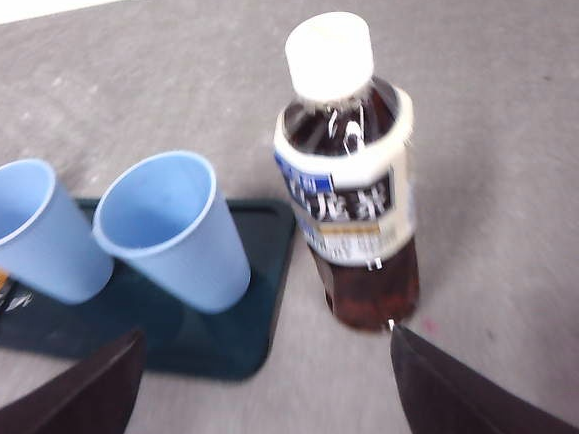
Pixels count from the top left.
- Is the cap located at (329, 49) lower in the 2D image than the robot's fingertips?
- No.
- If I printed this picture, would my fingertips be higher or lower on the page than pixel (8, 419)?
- Higher.
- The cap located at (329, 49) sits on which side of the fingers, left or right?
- Right.
